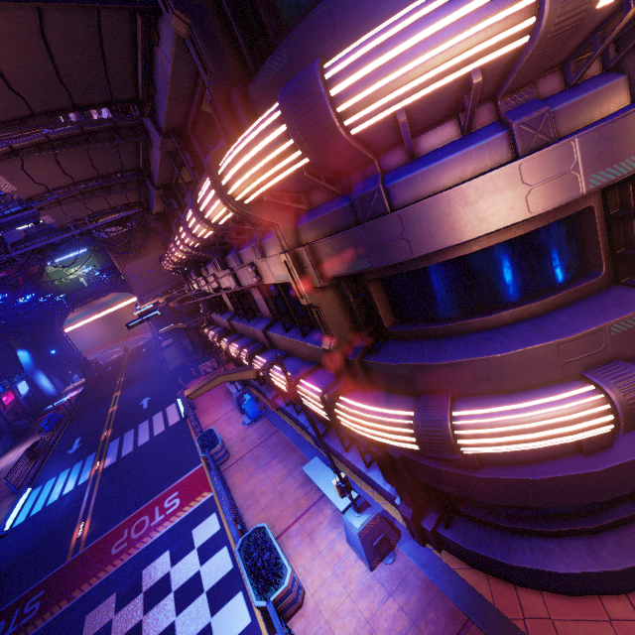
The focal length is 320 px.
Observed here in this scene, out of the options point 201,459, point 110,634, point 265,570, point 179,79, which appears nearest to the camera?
point 179,79

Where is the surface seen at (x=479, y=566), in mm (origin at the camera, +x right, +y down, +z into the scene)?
(3441, 5272, 6734)

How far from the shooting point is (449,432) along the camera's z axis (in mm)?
4512

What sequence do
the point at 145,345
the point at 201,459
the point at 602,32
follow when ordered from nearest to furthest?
the point at 602,32 < the point at 201,459 < the point at 145,345

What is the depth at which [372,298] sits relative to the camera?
5.68 m

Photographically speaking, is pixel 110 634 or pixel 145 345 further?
pixel 145 345

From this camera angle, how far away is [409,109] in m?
3.43

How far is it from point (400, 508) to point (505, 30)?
8717 millimetres

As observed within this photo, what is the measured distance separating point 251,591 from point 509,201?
31.5ft

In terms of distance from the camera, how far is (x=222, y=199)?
5.26 m

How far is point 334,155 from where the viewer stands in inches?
149

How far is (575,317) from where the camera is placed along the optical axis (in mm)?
4336

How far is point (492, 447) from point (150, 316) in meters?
6.93

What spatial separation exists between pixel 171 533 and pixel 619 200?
1568cm

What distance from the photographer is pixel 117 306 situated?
3002 inches

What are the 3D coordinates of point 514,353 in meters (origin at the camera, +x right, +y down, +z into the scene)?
(2.70, 0.50, 4.35)

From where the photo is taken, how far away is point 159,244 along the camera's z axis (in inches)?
1147

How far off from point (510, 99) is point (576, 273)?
2627mm

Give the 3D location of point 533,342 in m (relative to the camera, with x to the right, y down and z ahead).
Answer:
(2.93, 0.34, 4.31)

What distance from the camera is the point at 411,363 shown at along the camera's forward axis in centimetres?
514

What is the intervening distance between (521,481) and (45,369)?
62.1m

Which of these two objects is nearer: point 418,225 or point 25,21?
point 418,225

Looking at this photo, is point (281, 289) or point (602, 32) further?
point (281, 289)
